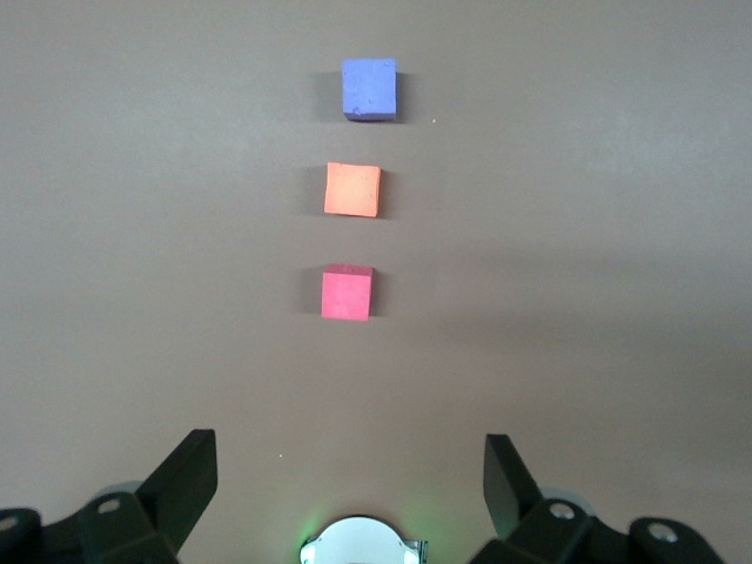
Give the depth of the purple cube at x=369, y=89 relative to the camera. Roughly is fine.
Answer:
52 cm.
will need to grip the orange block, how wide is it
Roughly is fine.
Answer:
7 cm.
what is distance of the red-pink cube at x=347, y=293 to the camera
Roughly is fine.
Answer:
58 cm.
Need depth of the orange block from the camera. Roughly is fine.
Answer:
55 cm.
